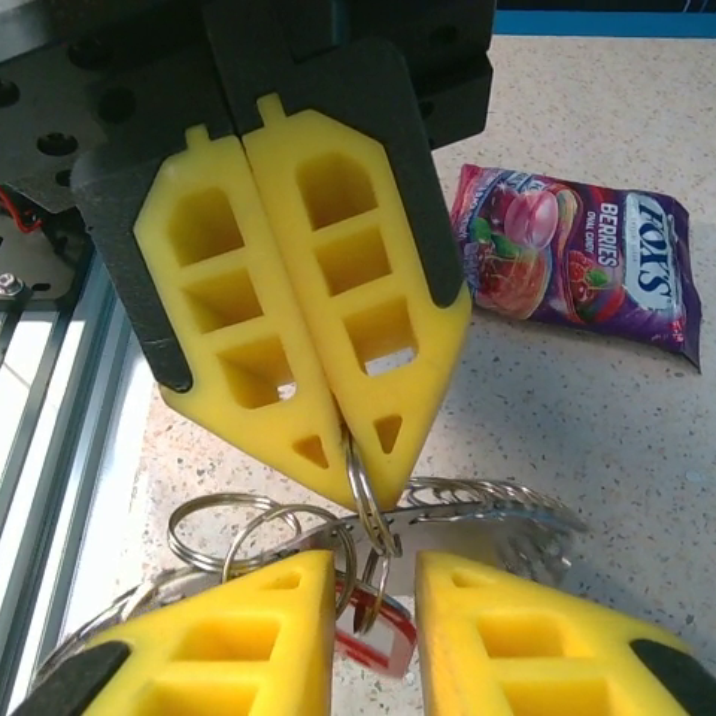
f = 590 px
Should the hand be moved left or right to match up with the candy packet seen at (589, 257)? right
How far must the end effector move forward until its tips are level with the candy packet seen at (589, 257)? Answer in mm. 267 mm
